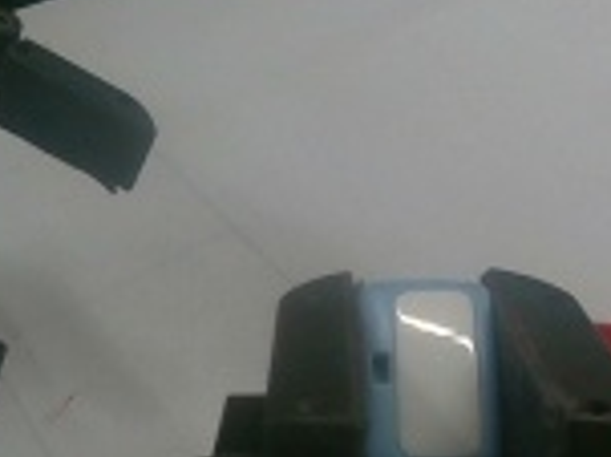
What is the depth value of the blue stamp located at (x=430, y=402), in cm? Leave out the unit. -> 8.9
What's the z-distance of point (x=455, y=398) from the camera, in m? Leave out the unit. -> 0.089
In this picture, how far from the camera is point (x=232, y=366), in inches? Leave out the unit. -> 10.4
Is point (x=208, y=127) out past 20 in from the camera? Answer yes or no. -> No.
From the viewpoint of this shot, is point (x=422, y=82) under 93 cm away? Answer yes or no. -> Yes.
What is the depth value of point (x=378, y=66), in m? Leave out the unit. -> 0.396
